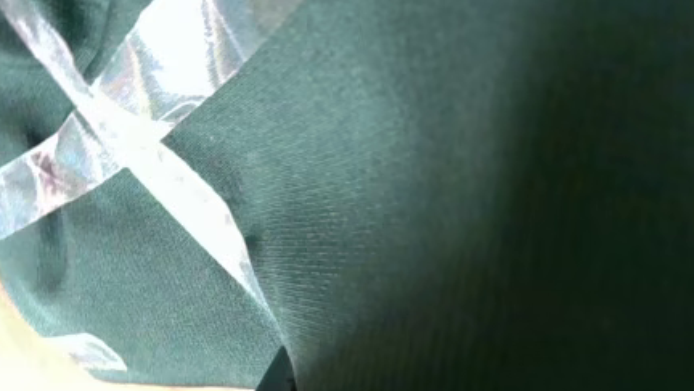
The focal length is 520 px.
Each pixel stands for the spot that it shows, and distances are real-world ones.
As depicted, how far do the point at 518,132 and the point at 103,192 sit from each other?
0.417 ft

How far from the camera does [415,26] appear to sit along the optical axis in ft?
0.27

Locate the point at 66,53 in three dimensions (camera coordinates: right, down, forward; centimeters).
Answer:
(-8.0, -4.0, 14.2)

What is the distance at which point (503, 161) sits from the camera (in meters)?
0.08

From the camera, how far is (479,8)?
0.07 metres

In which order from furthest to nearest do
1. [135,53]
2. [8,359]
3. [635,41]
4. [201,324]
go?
1. [8,359]
2. [201,324]
3. [135,53]
4. [635,41]

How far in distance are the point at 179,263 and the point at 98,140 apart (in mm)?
44

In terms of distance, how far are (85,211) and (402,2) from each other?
0.13 m

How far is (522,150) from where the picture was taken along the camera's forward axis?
78 mm

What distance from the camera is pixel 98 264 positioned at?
168 mm

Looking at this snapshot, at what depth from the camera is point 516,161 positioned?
3.09 inches

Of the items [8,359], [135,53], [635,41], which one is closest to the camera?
[635,41]

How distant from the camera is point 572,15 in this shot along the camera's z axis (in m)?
0.07

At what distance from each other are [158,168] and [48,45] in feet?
0.17

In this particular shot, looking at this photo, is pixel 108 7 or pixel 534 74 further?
pixel 108 7

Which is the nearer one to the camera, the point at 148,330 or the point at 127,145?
the point at 127,145

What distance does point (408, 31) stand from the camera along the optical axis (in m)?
0.08

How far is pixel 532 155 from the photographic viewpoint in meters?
0.08

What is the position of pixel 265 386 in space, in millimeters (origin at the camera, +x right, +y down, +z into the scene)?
(-12, 28, 76)

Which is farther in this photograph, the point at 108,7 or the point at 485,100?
the point at 108,7

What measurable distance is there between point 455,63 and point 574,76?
0.055 feet

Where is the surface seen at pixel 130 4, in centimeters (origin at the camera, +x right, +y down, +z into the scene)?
(-5.3, -4.7, 12.2)
